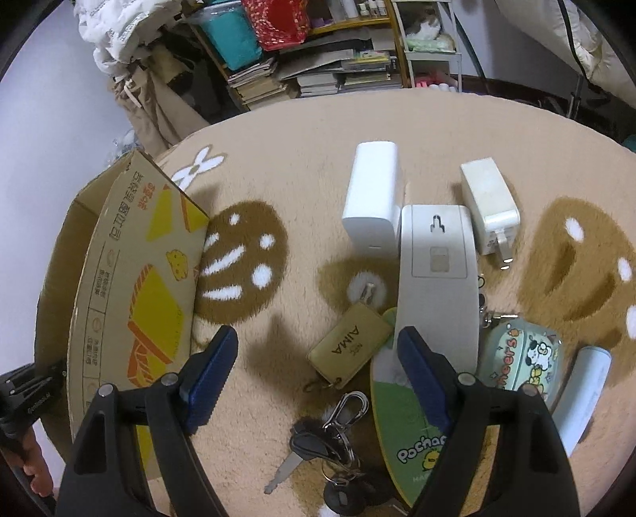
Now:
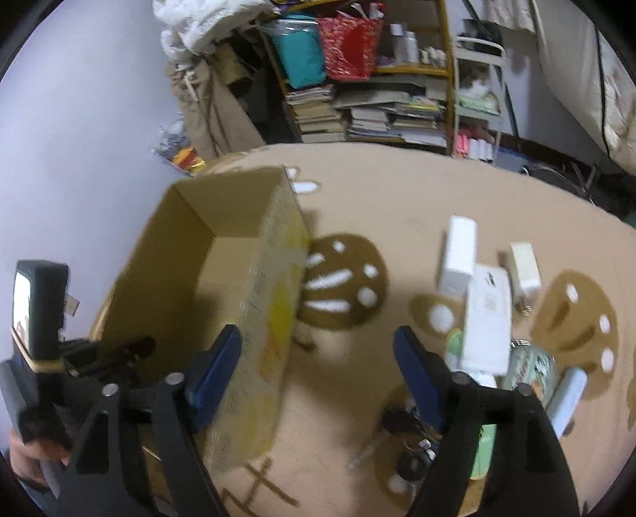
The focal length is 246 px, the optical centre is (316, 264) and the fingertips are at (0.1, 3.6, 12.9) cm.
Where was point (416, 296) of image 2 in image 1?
[328, 265]
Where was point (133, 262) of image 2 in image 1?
[48, 282]
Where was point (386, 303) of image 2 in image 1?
[285, 280]
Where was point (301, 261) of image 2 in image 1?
[193, 246]
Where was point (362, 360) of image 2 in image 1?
[259, 357]
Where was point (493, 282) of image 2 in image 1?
[443, 229]
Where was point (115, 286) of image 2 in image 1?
[37, 309]
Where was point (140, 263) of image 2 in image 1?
[54, 282]
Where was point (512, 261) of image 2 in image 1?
[468, 189]
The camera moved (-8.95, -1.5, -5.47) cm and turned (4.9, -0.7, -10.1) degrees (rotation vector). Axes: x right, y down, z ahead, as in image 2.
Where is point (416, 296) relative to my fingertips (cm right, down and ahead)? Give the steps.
Same point in image 1: (328, 265)
Lens distortion: too large to triangulate
Depth ≈ 22.1 cm
Right of the camera ≈ 9.6 cm
Down from the camera ≈ 3.1 cm
From the fingertips = (right, down, depth) - fingertips = (9.6, 3.1, 22.1) - (0.1, 3.6, 12.9) = (9.5, -0.5, 9.2) cm
Between the fingers? no
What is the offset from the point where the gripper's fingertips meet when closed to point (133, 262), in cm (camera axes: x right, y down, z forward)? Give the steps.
Same point in image 1: (48, 282)
Lens distortion: too large to triangulate
Depth ≈ 18.9 cm
Right of the camera ≈ -17.6 cm
Down from the camera ≈ -0.2 cm
From the fingertips = (right, down, depth) - fingertips = (-17.6, -0.2, 18.9) - (0.1, 3.6, 12.9) = (-17.7, -3.8, 6.0) cm
Between the fingers? no
